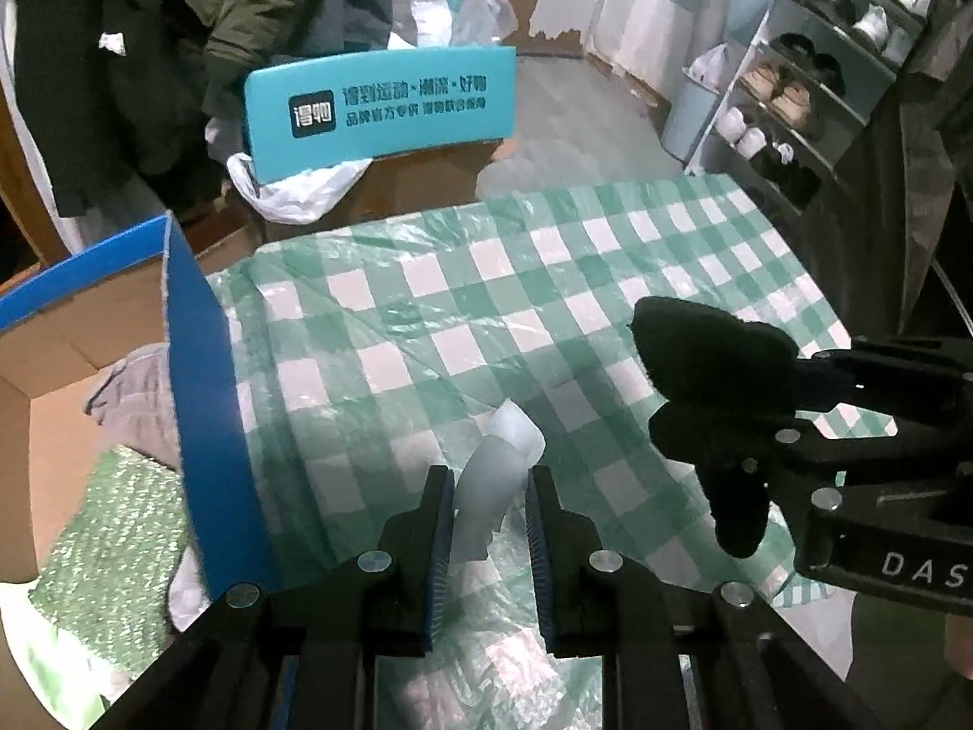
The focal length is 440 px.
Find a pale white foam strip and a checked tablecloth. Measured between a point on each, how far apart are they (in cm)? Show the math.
Pale white foam strip: pixel (497, 469), depth ≈ 11.6 cm
Checked tablecloth: pixel (488, 312), depth ≈ 33.4 cm
Difference in the image plane ≈ 6.9 cm
Depth difference = 33.4 - 11.6 = 21.8 cm
Distance = √(difference in the image plane² + depth difference²) = √(6.9² + 21.8²) = 22.9 cm
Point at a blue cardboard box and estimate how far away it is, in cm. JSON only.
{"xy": [203, 398], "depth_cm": 18.0}
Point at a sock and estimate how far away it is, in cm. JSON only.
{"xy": [716, 368], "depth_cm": 11.9}
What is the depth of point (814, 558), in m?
0.062
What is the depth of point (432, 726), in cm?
17.6
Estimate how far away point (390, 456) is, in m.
0.260
